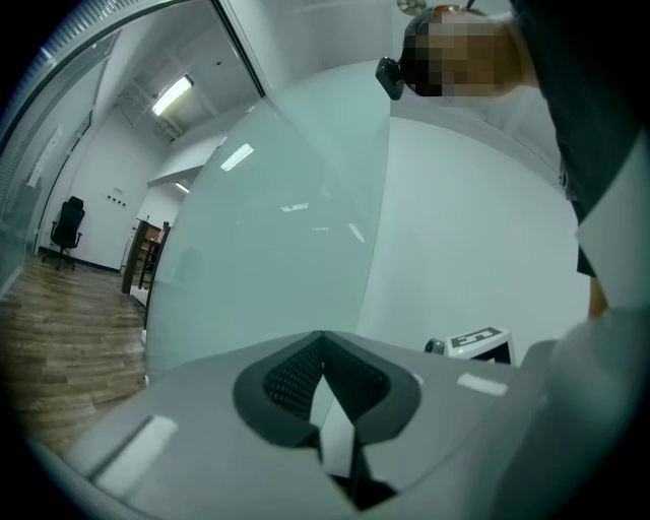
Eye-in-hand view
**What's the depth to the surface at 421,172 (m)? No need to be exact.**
about 0.61 m

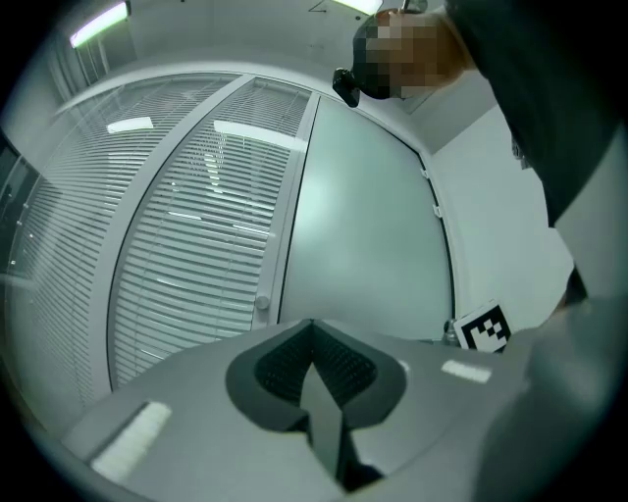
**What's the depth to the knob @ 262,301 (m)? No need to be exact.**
about 0.32 m

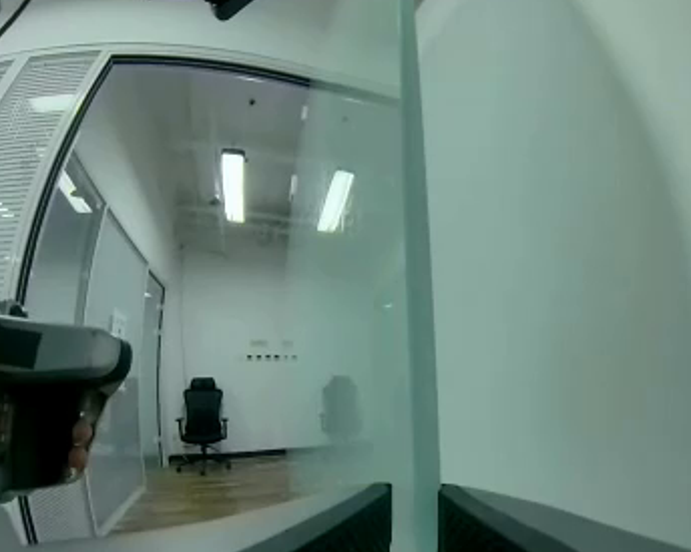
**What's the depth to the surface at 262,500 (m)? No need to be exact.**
about 2.15 m

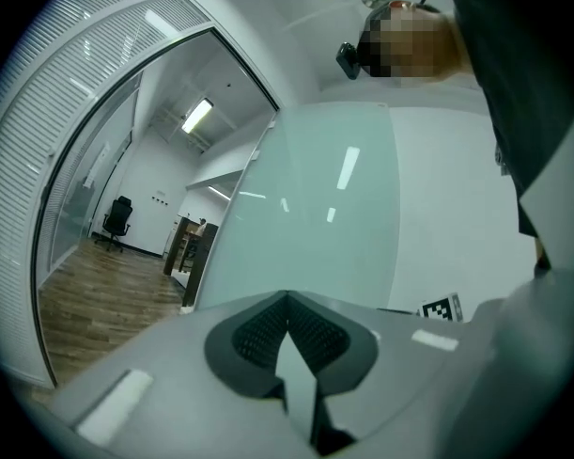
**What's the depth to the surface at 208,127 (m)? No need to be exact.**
about 2.66 m

